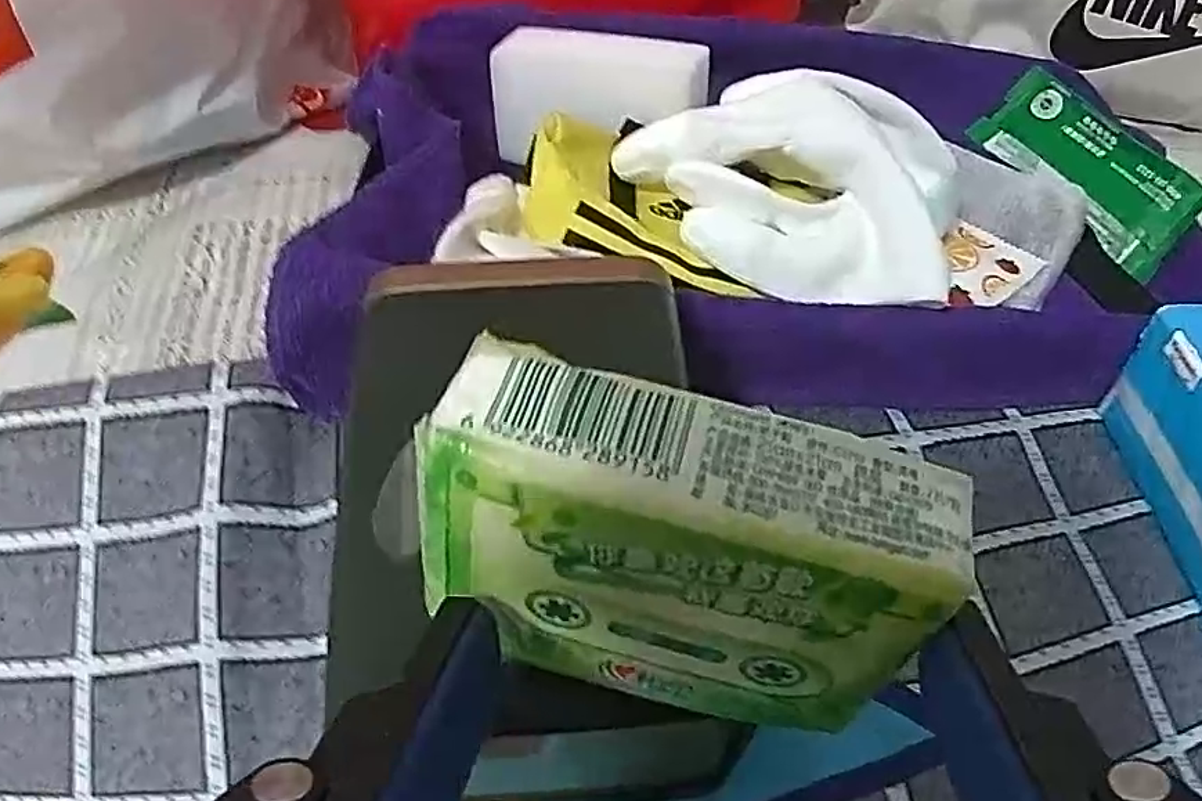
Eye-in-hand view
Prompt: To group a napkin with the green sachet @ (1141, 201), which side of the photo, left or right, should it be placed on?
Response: right

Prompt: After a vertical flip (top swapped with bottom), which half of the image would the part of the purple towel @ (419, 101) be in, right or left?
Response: left

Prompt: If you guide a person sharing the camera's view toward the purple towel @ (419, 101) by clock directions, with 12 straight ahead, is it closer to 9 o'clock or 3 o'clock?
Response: 9 o'clock

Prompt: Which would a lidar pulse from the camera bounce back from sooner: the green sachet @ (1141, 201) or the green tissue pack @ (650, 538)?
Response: the green tissue pack

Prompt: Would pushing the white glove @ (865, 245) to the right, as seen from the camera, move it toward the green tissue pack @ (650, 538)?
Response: no

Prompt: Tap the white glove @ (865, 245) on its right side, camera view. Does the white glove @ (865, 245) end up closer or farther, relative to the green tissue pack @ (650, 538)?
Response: closer

